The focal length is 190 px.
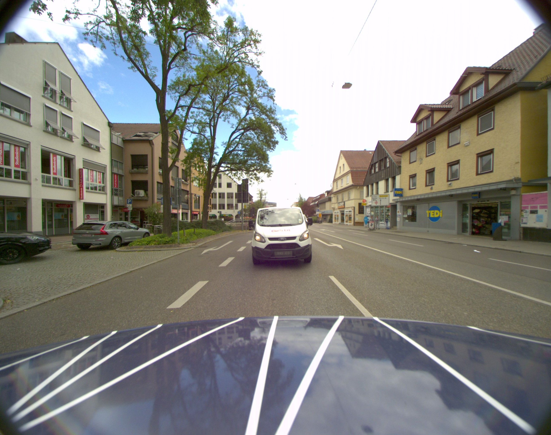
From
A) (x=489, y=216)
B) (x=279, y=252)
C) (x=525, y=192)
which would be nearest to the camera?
(x=279, y=252)

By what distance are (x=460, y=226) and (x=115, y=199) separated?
1346 inches

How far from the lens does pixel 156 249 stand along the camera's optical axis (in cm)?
1033

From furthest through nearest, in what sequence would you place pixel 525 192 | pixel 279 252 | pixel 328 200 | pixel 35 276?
pixel 328 200 → pixel 525 192 → pixel 35 276 → pixel 279 252

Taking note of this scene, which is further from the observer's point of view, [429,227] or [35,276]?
[429,227]

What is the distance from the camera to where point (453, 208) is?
15.0 meters

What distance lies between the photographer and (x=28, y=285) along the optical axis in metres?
5.41

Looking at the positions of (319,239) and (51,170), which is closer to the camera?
(319,239)

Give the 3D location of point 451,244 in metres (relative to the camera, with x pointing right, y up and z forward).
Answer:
(10.42, -1.45, 11.52)

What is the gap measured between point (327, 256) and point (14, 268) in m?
12.1

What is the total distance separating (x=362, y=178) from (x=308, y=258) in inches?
1291

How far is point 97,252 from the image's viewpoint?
10.8 m

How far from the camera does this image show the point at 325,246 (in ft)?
34.5

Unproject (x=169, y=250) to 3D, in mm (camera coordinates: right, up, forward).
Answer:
(-5701, -1656, 10305)

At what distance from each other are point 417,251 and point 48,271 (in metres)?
14.9

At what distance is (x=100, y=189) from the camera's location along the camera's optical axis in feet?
65.2

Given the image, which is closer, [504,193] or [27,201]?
[504,193]

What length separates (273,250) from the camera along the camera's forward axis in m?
5.67

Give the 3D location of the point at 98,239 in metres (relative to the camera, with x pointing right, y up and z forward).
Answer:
(-9.61, -1.06, 10.45)

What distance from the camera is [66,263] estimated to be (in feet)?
27.9

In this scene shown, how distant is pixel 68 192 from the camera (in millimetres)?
16636

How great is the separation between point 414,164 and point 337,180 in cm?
2444

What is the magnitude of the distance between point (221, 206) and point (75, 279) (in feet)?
180
